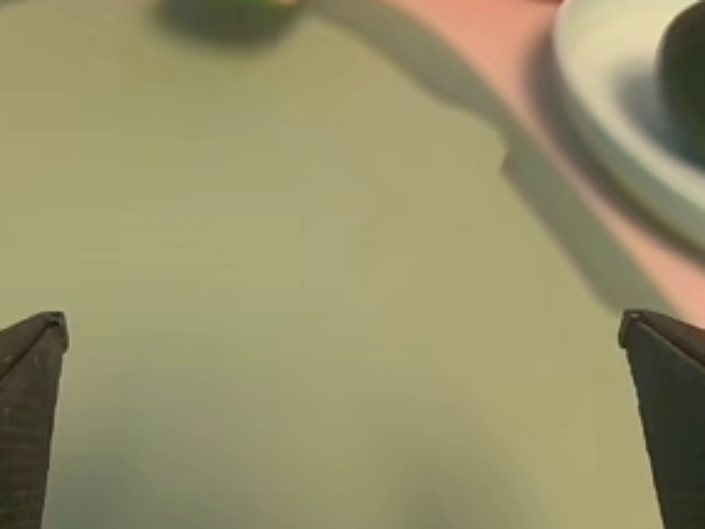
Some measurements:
Query: What distance is there between pixel x=461, y=16 and pixel x=270, y=238 (centimetres)? Answer in JSON.
Result: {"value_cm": 16.3}
Query: From the camera's viewpoint, is pixel x=575, y=216 closer in than pixel x=461, y=16? Answer in JSON.
Result: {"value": true}
Query: camera to pixel x=270, y=238 distance pls
Report lengths in centimetres. Answer in JSON.
Result: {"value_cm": 27.6}
Query: What is the depth value of pixel x=166, y=85 (centimetres)? Answer in JSON.
Result: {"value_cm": 31.7}
Query: Give me the direct distance from pixel x=364, y=186 to pixel x=679, y=92. Report lengths in centimetres. Answer in JSON.
Result: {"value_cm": 10.7}
Query: What's the camera's distance to pixel x=159, y=23 (centimetres)? Answer in JSON.
Result: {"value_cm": 34.2}
Query: Measure pixel x=159, y=23 to pixel x=575, y=216, straight line. Report lengths in centimetres. Answer in JSON.
Result: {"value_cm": 15.7}
Query: How far away from the viewer does pixel x=679, y=92 sit (centimetres)? Answer in JSON.
Result: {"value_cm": 32.2}
